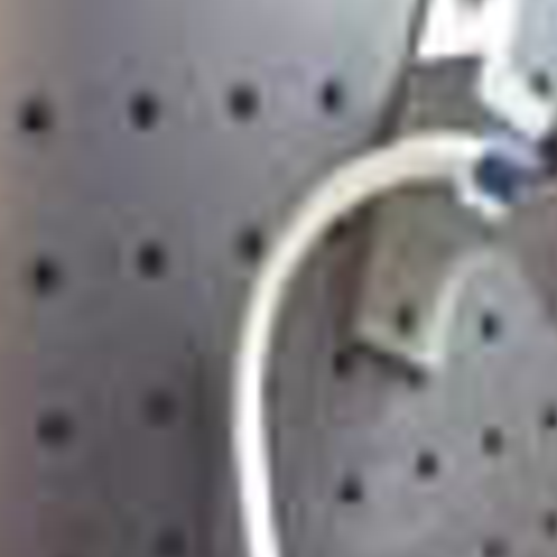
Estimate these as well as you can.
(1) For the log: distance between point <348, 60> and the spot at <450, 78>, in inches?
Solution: 1.0 in
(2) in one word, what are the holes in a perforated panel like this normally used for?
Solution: mounting
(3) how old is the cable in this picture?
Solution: i can't tell the cable's age from a photo.
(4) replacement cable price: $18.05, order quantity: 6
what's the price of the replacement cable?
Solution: it's $18.05
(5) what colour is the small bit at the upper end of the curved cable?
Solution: it's blue.
